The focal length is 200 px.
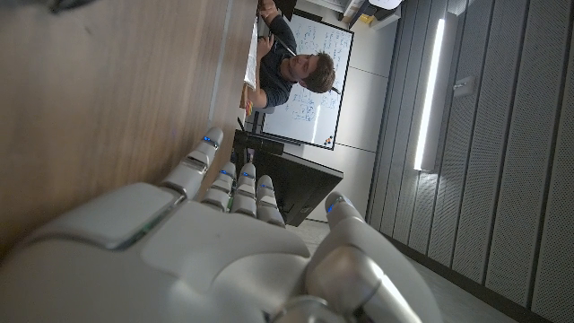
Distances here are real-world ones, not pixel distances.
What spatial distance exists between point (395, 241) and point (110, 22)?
7.455 ft

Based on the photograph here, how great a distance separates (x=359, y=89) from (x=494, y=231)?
1.69 meters

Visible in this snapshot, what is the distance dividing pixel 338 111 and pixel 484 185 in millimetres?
1248

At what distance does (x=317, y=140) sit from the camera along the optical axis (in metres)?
2.05

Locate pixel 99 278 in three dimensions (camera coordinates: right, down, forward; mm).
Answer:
(-41, 23, 45)

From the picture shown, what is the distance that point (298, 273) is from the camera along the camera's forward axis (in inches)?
2.51

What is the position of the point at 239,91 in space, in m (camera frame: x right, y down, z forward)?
(-0.094, -0.148, 0.424)

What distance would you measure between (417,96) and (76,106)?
2.44 meters

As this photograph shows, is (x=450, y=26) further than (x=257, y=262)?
Yes

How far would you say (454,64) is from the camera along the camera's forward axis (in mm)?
1626

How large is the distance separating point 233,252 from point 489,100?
194.1 cm

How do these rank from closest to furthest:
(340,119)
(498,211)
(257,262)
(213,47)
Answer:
(257,262)
(213,47)
(498,211)
(340,119)

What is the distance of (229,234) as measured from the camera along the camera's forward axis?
2.65 inches

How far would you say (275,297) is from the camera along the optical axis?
5.7 cm

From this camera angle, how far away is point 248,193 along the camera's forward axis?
0.439 feet

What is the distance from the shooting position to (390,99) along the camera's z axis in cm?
232.7

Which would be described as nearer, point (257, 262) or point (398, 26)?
point (257, 262)

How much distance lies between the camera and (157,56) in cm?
10.8

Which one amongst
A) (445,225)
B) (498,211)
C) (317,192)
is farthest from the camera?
(445,225)

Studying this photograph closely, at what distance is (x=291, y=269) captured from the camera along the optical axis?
0.06m

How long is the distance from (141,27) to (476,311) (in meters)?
1.65

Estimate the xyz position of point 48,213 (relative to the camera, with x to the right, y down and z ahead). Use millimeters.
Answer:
(-76, 14, 64)

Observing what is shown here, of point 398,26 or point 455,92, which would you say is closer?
point 455,92
